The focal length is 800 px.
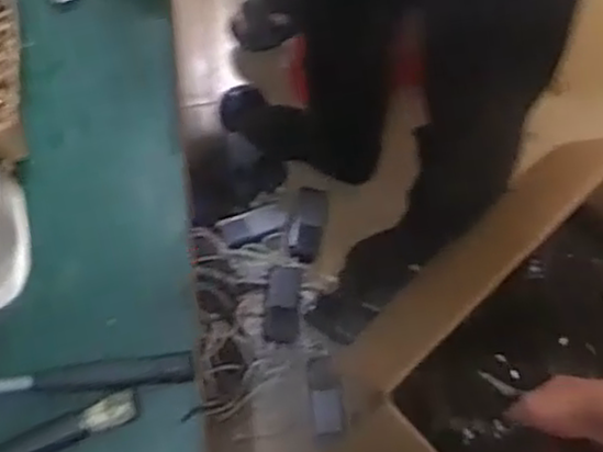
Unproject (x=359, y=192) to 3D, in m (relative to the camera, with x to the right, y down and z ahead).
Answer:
(0.106, -0.062, 1.483)

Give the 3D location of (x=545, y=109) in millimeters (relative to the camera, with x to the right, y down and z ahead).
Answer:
(492, -238, 1648)

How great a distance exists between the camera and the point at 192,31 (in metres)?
1.642

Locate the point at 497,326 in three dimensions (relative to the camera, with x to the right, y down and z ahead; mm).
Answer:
(313, 161, 1320)

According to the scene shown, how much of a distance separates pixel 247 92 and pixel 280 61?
8.5 centimetres

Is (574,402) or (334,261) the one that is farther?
(334,261)

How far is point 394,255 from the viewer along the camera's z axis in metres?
1.478

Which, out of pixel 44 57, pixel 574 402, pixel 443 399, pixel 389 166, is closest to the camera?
pixel 574 402

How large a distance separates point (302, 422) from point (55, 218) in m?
0.802

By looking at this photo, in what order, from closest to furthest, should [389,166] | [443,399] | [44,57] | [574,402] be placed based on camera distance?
[574,402] → [44,57] → [443,399] → [389,166]

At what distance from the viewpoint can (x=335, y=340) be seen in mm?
1437

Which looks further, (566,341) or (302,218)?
(302,218)

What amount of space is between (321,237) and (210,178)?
0.238m

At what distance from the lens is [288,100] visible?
148.2 centimetres

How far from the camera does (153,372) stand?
69.0 cm

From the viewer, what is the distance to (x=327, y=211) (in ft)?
4.948

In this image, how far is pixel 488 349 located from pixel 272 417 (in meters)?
0.392

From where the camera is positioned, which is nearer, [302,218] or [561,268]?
[561,268]

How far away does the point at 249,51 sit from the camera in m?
1.518

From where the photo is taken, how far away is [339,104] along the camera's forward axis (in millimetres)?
1447

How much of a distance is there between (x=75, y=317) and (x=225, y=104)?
2.794 feet

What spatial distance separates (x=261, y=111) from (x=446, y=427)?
2.112 feet

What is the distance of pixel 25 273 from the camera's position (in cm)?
70.5
